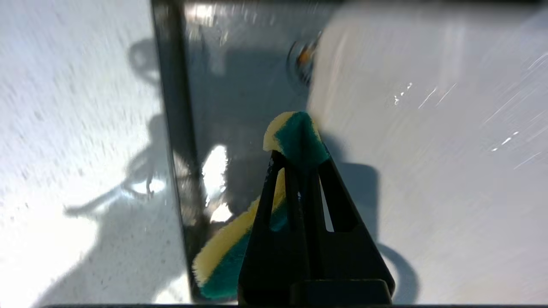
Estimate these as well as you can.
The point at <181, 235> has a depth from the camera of 293 millimetres.
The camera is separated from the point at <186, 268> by 294 millimetres.
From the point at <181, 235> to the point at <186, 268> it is 35 millimetres.
